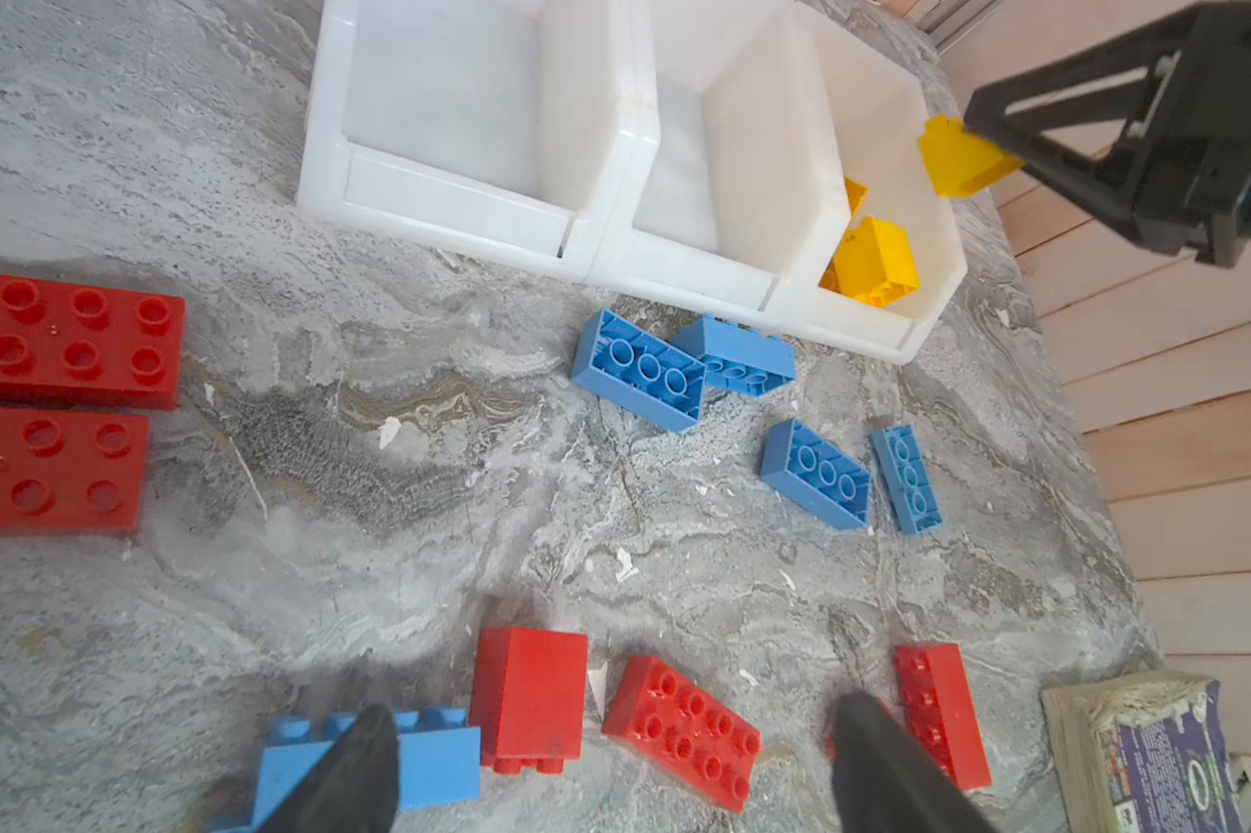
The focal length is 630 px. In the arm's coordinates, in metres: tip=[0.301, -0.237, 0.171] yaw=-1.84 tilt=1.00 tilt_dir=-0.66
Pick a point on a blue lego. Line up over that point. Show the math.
Blue lego: pixel (433, 751)
Spot straight below the gripper: (378, 708)
Error right in the image: about 0.011 m
Error up in the image: about -0.011 m
Image right, in the arm's axes = (cos(yaw), sin(yaw)) = (cos(-1.84), sin(-1.84)) = (-0.266, -0.964)
Image up, in the arm's axes = (-sin(yaw), cos(yaw)) = (0.964, -0.266)
Move = error right * image right + error up * image up = 0.011 * (-0.266, -0.964) + (-0.011) * (0.964, -0.266) = (-0.014, -0.008) m
New position = tip + move = (0.301, -0.237) + (-0.014, -0.008) = (0.287, -0.245) m
Distance to move = sqrt((-0.014)^2 + (-0.008)^2) = 0.016 m
Already lined up (within 0.02 m)? 0.016 < 0.02, so yes
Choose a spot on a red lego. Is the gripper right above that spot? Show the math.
Red lego: pixel (529, 694)
Spot straight below the gripper: (378, 708)
Error right in the image: about 0.044 m
Error up in the image: about 0.004 m
Image right, in the arm's axes = (cos(yaw), sin(yaw)) = (cos(-1.84), sin(-1.84)) = (-0.266, -0.964)
Image up, in the arm's axes = (-sin(yaw), cos(yaw)) = (0.964, -0.266)
Move = error right * image right + error up * image up = 0.044 * (-0.266, -0.964) + 0.004 * (0.964, -0.266) = (-0.008, -0.043) m
New position = tip + move = (0.301, -0.237) + (-0.008, -0.043) = (0.293, -0.280) m
Distance to move = sqrt((-0.008)^2 + (-0.043)^2) = 0.044 m
Lined up (within 0.02 m)? 0.044 >= 0.02, so no
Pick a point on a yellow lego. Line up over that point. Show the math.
Yellow lego: pixel (958, 158)
Spot straight below the gripper: (378, 708)
Error right in the image: about 0.209 m
Error up in the image: about 0.220 m
Image right, in the arm's axes = (cos(yaw), sin(yaw)) = (cos(-1.84), sin(-1.84)) = (-0.266, -0.964)
Image up, in the arm's axes = (-sin(yaw), cos(yaw)) = (0.964, -0.266)
Move = error right * image right + error up * image up = 0.209 * (-0.266, -0.964) + 0.220 * (0.964, -0.266) = (0.156, -0.260) m
New position = tip + move = (0.301, -0.237) + (0.156, -0.260) = (0.457, -0.497) m
Distance to move = sqrt(0.156^2 + (-0.260)^2) = 0.303 m
Already lined up (within 0.02 m)? 0.303 >= 0.02, so no
